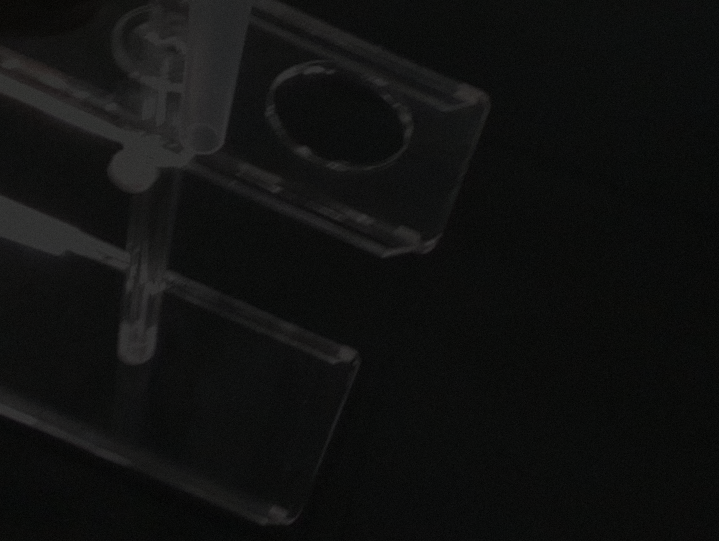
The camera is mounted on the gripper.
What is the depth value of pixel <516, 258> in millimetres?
520 mm
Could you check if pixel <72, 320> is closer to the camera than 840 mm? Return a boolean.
true
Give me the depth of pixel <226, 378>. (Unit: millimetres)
421 mm
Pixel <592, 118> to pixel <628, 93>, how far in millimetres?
49 mm
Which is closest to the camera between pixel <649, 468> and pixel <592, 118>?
pixel <649, 468>
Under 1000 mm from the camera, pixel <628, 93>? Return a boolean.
true
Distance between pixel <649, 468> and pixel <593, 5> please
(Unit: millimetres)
398 mm
